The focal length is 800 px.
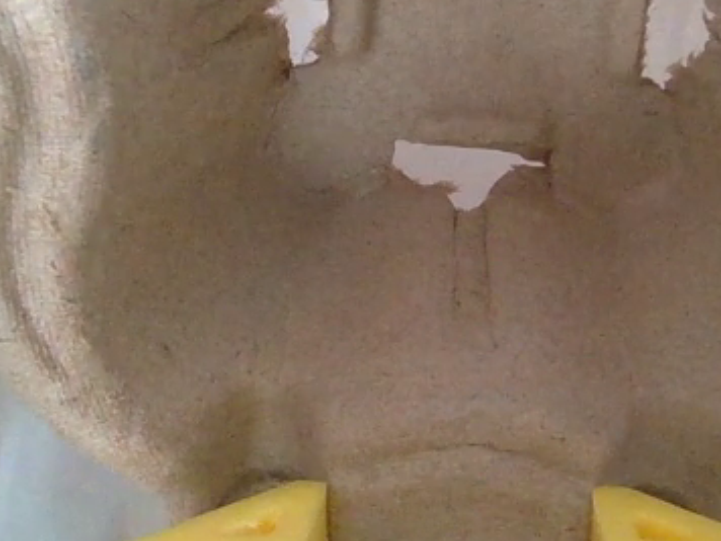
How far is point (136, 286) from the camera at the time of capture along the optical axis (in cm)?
8.8

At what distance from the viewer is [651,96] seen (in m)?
0.102

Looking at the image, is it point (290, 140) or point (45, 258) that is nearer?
point (45, 258)

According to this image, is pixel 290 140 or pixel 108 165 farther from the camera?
pixel 290 140

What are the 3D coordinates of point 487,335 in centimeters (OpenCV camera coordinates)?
(1.4, 0.7, 9.1)

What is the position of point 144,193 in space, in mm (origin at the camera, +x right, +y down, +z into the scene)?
(-22, -8, 86)

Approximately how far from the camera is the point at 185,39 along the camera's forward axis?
0.086 metres

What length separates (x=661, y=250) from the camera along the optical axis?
0.099 meters

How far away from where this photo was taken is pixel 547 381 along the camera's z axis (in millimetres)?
87

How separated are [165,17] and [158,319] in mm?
32

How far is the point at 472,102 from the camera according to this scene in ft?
0.352

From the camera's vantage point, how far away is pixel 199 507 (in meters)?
0.095

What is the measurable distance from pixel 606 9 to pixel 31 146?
6.8 cm

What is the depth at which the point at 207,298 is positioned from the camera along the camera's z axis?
0.095m

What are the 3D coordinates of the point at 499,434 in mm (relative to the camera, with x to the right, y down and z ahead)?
(15, 17, 84)

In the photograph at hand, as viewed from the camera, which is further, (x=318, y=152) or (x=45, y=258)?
(x=318, y=152)

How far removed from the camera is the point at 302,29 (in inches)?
4.12

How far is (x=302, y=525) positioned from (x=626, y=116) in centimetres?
6.5

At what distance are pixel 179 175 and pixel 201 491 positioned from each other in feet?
0.117

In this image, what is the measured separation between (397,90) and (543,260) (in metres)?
0.030

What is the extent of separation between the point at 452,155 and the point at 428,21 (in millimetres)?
19
